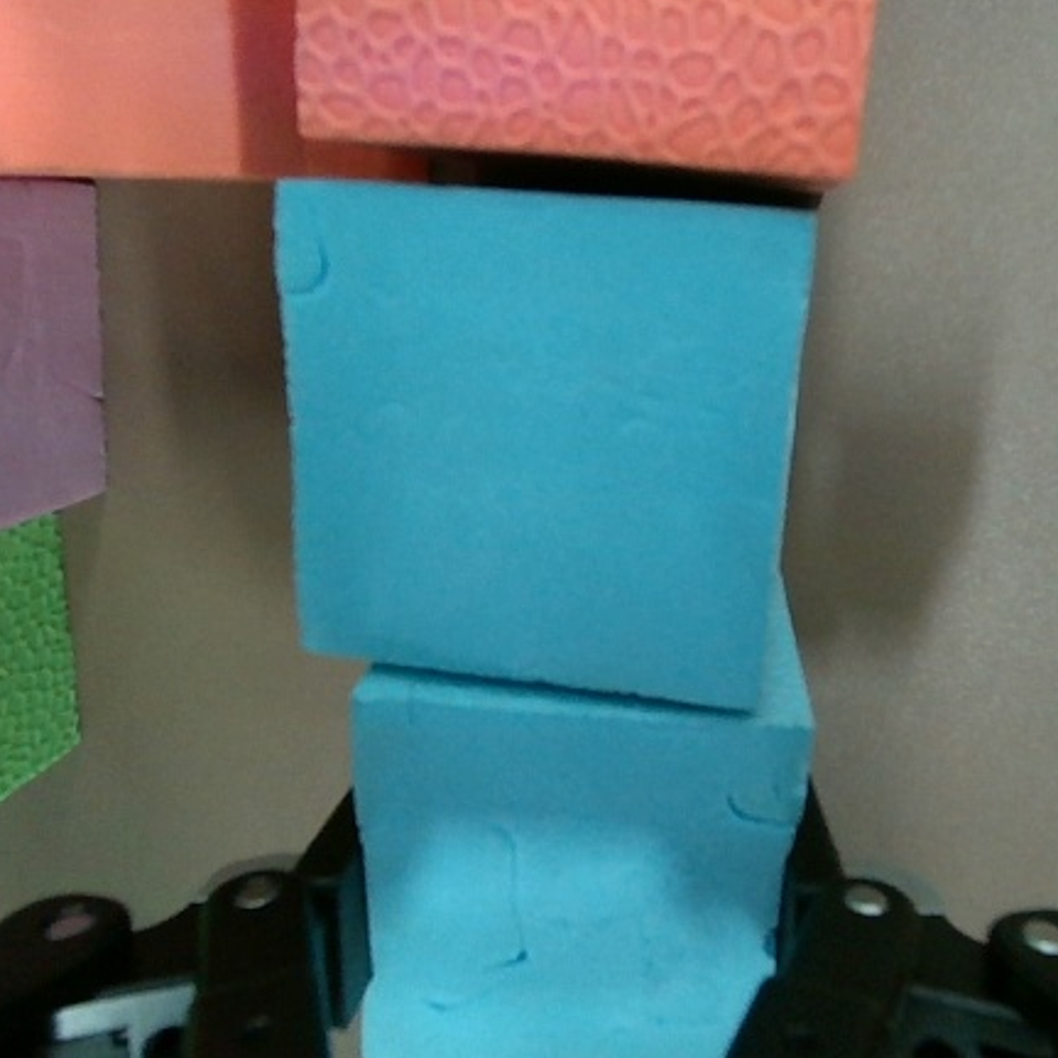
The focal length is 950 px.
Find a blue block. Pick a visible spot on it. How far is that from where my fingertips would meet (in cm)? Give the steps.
Where the fingertips would meet: at (587, 839), depth ≈ 16.4 cm
Blue block: at (544, 385), depth ≈ 10.6 cm
Ahead = object depth − fingertip depth = 10.6 − 16.4 = -5.8 cm
Right of the fingertips ≈ -0.1 cm
Down from the fingertips ≈ -7.3 cm
Distance = √(ahead² + right² + down²) = √((-5.8)² + (-0.1)² + (-7.3)²) = 9.3 cm
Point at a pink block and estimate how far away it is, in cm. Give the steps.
Position in the image: (657, 23)
Opposite edges: (300, 34), (870, 34)
Apparent span = 870 − 300 = 570 px
Real span ≈ 5.8 cm
Distance = focal length × real span ÷ apparent span = 950 × 5.8 ÷ 570 = 9.7 cm
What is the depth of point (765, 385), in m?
0.103
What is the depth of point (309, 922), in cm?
10.9
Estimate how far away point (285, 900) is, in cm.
11.3
